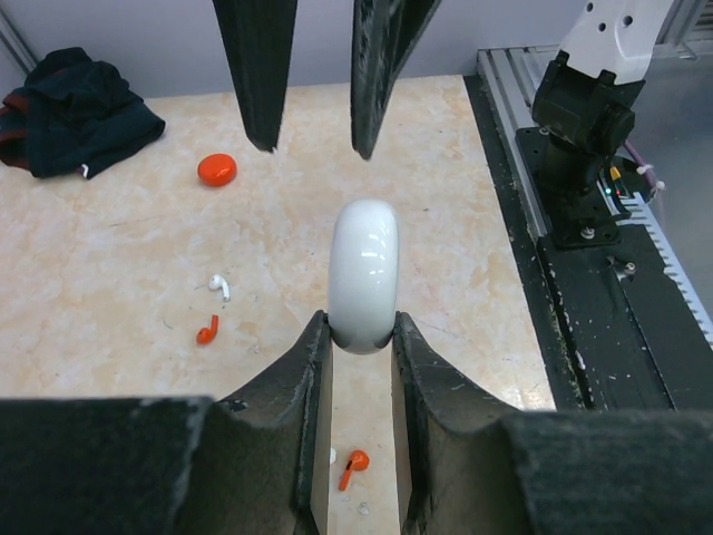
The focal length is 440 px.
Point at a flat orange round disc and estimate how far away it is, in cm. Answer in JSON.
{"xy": [217, 168], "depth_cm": 54.8}
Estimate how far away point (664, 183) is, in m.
0.500
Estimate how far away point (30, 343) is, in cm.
43.7
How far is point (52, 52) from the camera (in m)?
0.641
